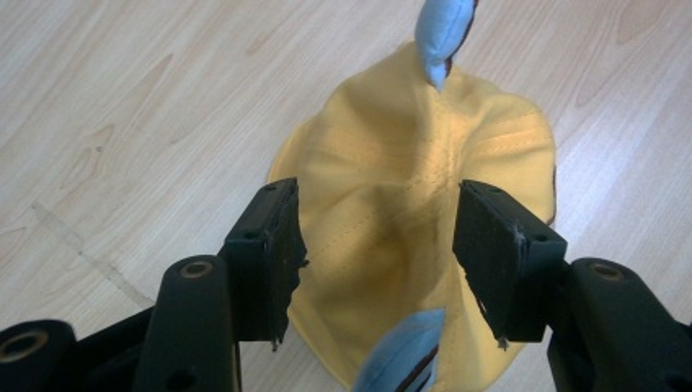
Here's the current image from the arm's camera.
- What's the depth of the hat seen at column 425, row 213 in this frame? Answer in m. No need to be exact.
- Around 0.11 metres.
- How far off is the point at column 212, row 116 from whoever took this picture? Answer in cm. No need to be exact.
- About 27 centimetres from the camera.
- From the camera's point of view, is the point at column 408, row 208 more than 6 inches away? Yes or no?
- No
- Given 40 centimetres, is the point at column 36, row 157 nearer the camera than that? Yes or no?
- Yes
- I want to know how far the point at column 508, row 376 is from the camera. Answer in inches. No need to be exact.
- Looks like 9 inches.
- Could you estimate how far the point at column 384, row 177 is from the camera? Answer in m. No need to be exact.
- Approximately 0.15 metres.
